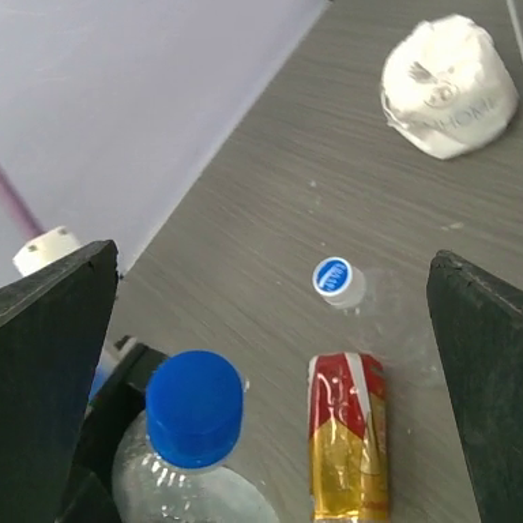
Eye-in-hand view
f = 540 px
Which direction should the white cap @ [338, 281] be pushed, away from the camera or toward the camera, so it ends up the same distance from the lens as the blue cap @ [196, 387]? toward the camera
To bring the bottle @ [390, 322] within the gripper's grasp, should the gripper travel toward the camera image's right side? yes
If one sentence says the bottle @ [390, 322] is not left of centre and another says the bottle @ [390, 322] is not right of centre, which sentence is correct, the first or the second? the first
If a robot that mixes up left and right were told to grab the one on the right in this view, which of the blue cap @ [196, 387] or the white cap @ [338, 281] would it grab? the blue cap
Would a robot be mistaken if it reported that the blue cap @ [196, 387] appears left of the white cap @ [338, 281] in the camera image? no
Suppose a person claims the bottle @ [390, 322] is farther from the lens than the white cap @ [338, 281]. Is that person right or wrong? right
